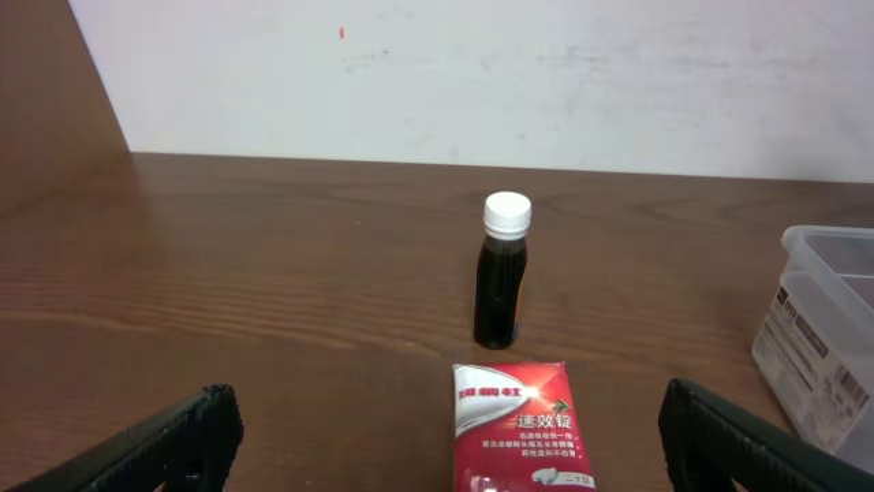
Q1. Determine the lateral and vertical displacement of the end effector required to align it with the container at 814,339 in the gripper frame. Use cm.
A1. Right 21.1 cm, down 8.3 cm

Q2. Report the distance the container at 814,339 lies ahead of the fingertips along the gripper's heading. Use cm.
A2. 12.9 cm

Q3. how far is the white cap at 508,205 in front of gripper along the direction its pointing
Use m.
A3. 0.193 m

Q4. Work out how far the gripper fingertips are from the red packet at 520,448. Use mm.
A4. 152 mm

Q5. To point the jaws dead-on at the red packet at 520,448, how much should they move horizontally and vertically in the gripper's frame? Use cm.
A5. Right 4.1 cm, down 11.9 cm

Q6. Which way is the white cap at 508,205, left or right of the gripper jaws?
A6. Right

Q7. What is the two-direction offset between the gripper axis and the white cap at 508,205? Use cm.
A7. Right 4.3 cm, down 2.8 cm

